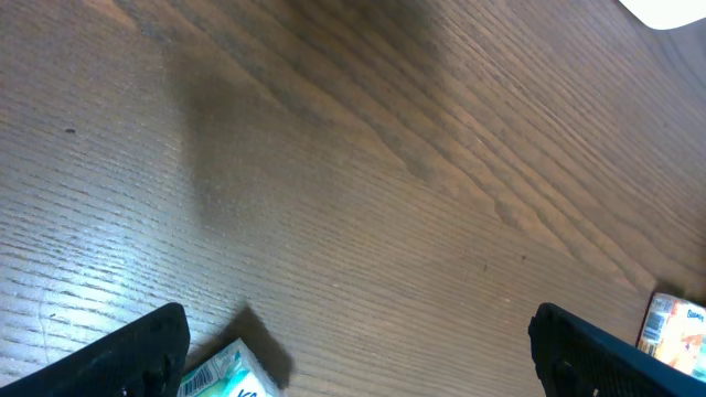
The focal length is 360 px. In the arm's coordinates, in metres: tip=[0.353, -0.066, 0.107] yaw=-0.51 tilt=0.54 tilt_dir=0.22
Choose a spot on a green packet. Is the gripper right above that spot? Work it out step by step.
Green packet: at (232, 375)
Going straight down, the gripper lands at: (268, 236)
Gap right in the picture ≈ -0.024 m
Gap up in the picture ≈ -0.062 m
Picture right, in the arm's axes = (cos(yaw), sin(yaw)) = (cos(-0.51), sin(-0.51)) = (0.873, -0.488)
Picture up, in the arm's axes = (-sin(yaw), cos(yaw)) = (0.488, 0.873)
Move = gap right × picture right + gap up × picture up = -0.024 × (0.873, -0.488) + (-0.062) × (0.488, 0.873) = (-0.051, -0.042) m
Target = tip + move = (0.353, -0.066) + (-0.051, -0.042) = (0.302, -0.108) m
Length of the move = √((-0.051)² + (-0.042)²) = 0.066 m
Lined up (within 0.02 m)? 0.066 ≥ 0.02, so no
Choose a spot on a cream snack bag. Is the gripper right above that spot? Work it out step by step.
Cream snack bag: at (673, 334)
Going straight down, the gripper lands at: (268, 236)
Gap right in the picture ≈ 0.374 m
Gap up in the picture ≈ -0.117 m
Picture right, in the arm's axes = (cos(yaw), sin(yaw)) = (cos(-0.51), sin(-0.51)) = (0.873, -0.488)
Picture up, in the arm's axes = (-sin(yaw), cos(yaw)) = (0.488, 0.873)
Move = gap right × picture right + gap up × picture up = 0.374 × (0.873, -0.488) + (-0.117) × (0.488, 0.873) = (0.269, -0.285) m
Target = tip + move = (0.353, -0.066) + (0.269, -0.285) = (0.622, -0.351) m
Length of the move = √(0.269² + (-0.285)²) = 0.392 m
Lined up (within 0.02 m)? 0.392 ≥ 0.02, so no
